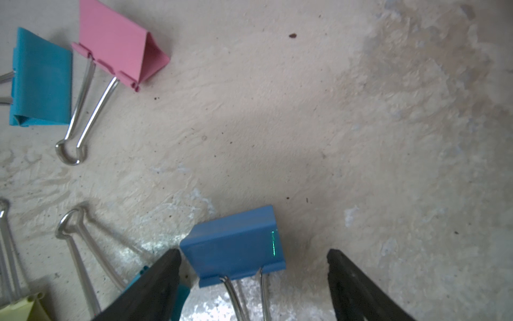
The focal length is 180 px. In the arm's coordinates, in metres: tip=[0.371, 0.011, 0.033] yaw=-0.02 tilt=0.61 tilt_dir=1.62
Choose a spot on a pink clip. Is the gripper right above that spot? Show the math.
Pink clip: at (120, 45)
Where the gripper would land: (255, 259)
Offset right in the image: about -0.081 m
Offset up in the image: about 0.115 m
Image right, in the arm's axes = (cos(yaw), sin(yaw)) = (cos(-0.02), sin(-0.02)) = (1.000, -0.020)
Image up, in the arm's axes = (-sin(yaw), cos(yaw)) = (0.020, 1.000)
Move = offset right * image right + offset up * image up = -0.081 * (1.000, -0.020) + 0.115 * (0.020, 1.000) = (-0.079, 0.117) m
New position = tip + move = (0.371, 0.011) + (-0.079, 0.117) = (0.292, 0.128) m
Distance to move = sqrt((-0.079)^2 + 0.117^2) = 0.141 m
Lined up (within 0.02 m)? 0.141 >= 0.02, so no
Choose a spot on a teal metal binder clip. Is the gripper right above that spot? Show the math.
Teal metal binder clip: at (40, 103)
Where the gripper would land: (255, 259)
Offset right in the image: about -0.138 m
Offset up in the image: about 0.085 m
Image right, in the arm's axes = (cos(yaw), sin(yaw)) = (cos(-0.02), sin(-0.02)) = (1.000, -0.020)
Image up, in the arm's axes = (-sin(yaw), cos(yaw)) = (0.020, 1.000)
Move = offset right * image right + offset up * image up = -0.138 * (1.000, -0.020) + 0.085 * (0.020, 1.000) = (-0.136, 0.088) m
New position = tip + move = (0.371, 0.011) + (-0.136, 0.088) = (0.235, 0.099) m
Distance to move = sqrt((-0.136)^2 + 0.088^2) = 0.162 m
Lined up (within 0.02 m)? 0.162 >= 0.02, so no
